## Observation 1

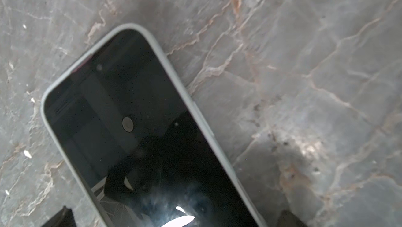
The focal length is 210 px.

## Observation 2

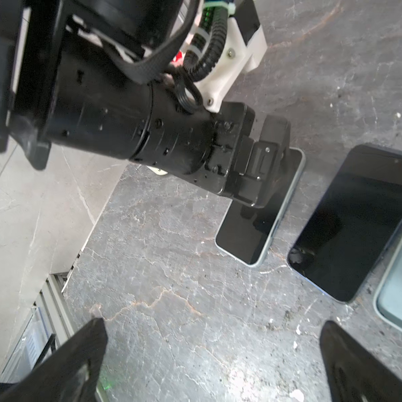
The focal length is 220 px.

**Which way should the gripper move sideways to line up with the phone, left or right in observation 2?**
right

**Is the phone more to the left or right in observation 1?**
left

